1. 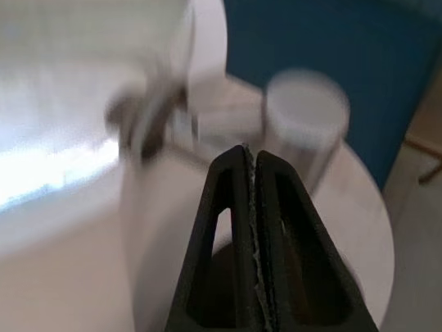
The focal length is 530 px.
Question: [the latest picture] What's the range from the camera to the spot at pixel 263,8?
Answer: 1082 millimetres.

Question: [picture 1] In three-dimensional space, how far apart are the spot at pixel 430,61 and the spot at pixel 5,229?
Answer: 1066 millimetres.

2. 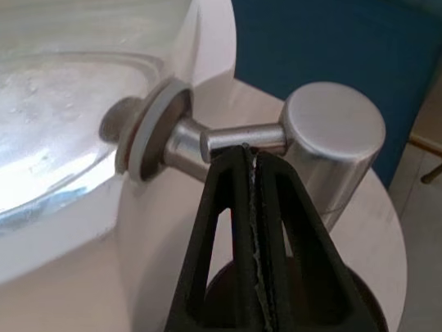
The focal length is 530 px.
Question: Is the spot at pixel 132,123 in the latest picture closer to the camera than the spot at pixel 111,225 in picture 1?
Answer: Yes.

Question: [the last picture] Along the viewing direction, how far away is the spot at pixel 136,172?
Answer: 153 millimetres.

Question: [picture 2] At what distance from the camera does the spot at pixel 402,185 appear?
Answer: 1373 millimetres.

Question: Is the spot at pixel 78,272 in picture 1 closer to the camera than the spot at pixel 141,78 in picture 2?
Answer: No.

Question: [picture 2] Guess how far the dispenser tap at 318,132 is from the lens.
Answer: 121 millimetres.

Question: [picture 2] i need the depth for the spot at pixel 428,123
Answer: 1370 millimetres.

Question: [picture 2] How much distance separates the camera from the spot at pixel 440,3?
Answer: 1090 millimetres.

